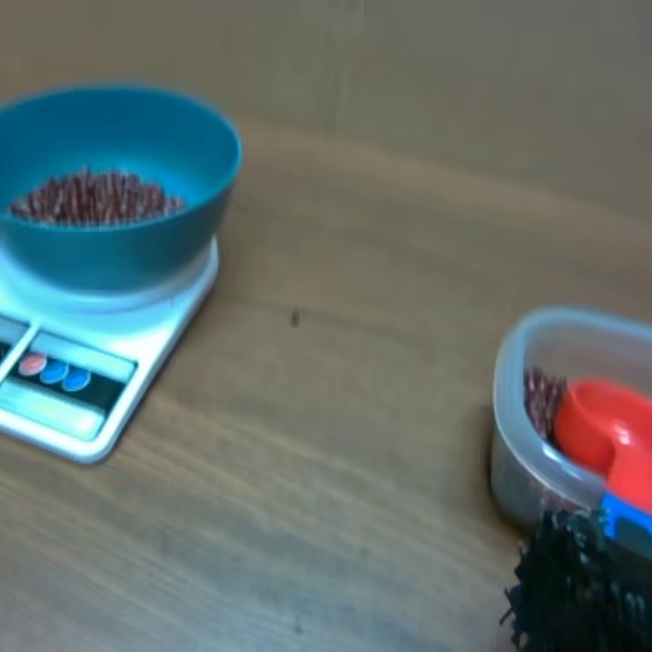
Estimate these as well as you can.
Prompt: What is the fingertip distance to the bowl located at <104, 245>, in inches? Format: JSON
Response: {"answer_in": 9.0}

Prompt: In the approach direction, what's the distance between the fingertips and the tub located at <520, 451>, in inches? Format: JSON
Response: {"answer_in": 5.6}

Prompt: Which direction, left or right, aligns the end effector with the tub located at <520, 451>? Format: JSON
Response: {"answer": "right"}

